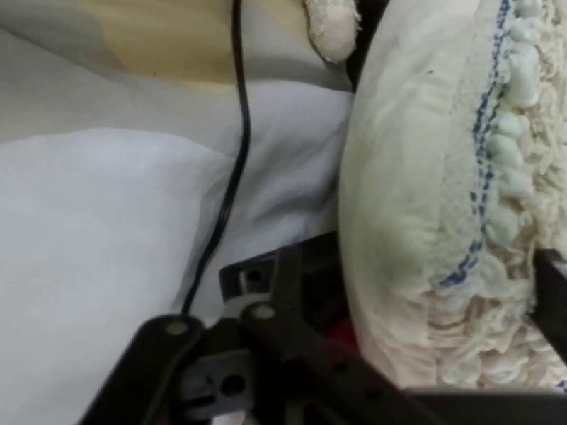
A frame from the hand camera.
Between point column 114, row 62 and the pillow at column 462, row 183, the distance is one hundred fifty-four millimetres.
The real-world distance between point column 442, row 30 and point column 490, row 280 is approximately one hundred twenty-three millimetres.
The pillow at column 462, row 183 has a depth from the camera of one hundred forty-eight millimetres.
